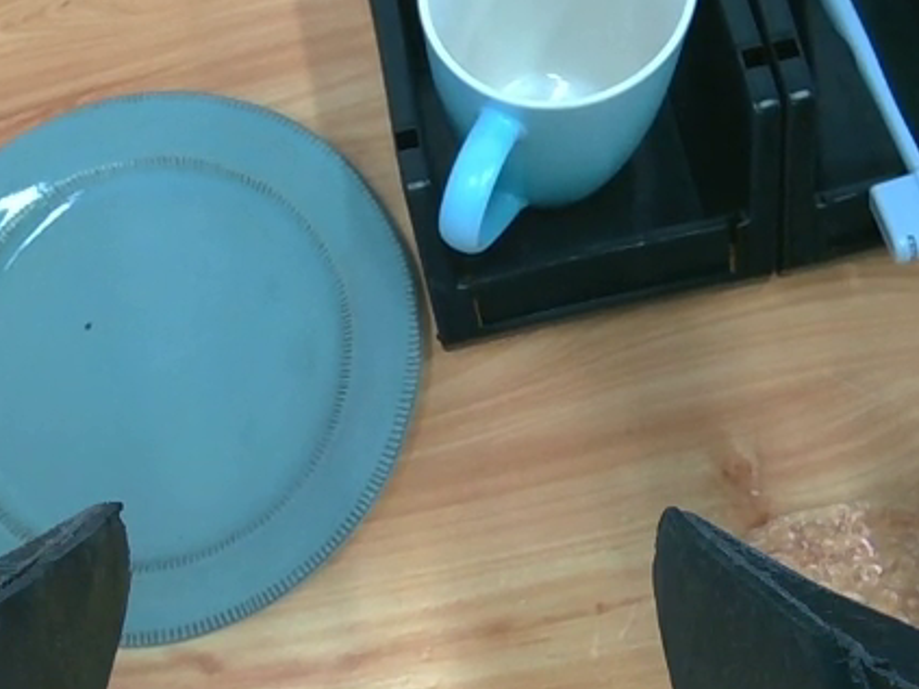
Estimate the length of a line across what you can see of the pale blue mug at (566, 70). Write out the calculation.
True size: about 7.0 cm
Endpoints: (433, 70), (674, 70)
Apparent size = 674 - 433 = 241 px
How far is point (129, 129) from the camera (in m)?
0.388
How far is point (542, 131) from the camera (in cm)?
28.6
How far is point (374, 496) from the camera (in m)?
0.341
